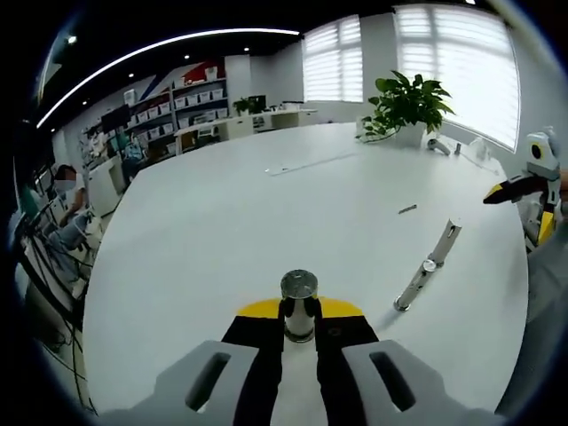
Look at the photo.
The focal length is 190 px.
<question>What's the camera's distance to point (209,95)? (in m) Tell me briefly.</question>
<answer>Point (209,95) appears at a camera distance of 3.665m.</answer>
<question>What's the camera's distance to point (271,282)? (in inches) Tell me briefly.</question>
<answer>Point (271,282) appears at a camera distance of 7.6in.</answer>
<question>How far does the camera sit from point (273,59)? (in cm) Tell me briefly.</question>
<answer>Point (273,59) lies at roughly 384.8cm from the camera.</answer>
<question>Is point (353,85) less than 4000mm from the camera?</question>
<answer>yes</answer>
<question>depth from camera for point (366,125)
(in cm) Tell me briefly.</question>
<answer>The estimated depth of point (366,125) from the camera is 71.1cm.</answer>
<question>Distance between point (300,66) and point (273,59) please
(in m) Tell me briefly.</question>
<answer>The distance separating point (300,66) and point (273,59) is roughly 1.342m.</answer>
